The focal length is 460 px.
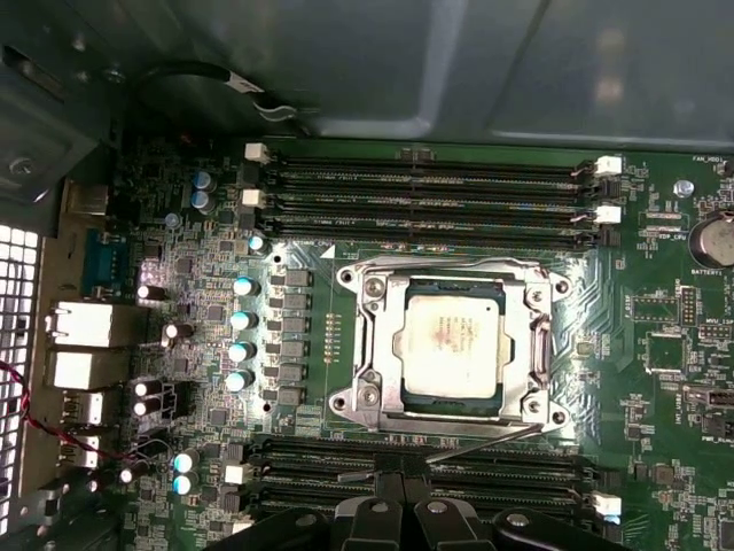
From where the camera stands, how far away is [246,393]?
0.202 m

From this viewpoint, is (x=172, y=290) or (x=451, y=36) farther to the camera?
(x=172, y=290)

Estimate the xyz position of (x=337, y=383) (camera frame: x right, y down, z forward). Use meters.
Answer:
(-0.012, 0.045, 0.200)

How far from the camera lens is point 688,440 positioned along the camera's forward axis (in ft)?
0.626

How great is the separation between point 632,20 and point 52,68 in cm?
16.8

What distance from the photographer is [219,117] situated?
0.195 metres

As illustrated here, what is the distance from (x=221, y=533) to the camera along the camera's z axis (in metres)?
0.198

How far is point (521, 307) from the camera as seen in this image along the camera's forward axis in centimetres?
19.2

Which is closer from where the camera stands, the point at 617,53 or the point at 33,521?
the point at 617,53

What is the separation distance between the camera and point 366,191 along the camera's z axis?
0.204m

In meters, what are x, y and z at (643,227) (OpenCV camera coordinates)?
(0.123, -0.024, 0.199)

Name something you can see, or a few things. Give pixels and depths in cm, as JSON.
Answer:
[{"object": "cover", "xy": [539, 344], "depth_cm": 19.1}, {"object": "cpu", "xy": [453, 344], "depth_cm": 19.1}]

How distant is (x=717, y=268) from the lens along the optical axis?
195mm

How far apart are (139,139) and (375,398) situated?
16.2 centimetres

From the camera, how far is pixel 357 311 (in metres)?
0.199

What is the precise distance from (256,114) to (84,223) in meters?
0.088

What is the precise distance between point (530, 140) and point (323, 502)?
7.09 inches

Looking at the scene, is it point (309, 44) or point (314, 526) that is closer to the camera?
point (314, 526)
